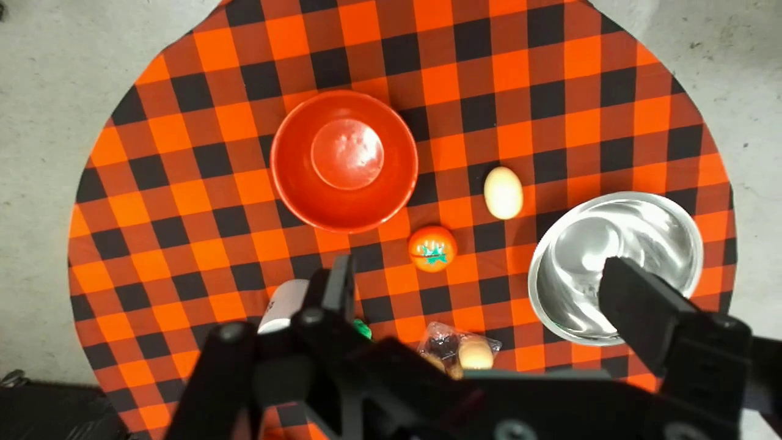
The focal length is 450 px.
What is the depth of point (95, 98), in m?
1.34
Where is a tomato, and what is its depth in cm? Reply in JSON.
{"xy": [432, 249], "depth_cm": 54.8}
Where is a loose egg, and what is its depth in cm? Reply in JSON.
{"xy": [503, 192], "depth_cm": 51.9}
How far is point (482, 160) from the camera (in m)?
0.55
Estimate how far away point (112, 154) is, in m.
0.55
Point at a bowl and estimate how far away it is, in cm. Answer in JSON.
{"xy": [345, 161], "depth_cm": 54.7}
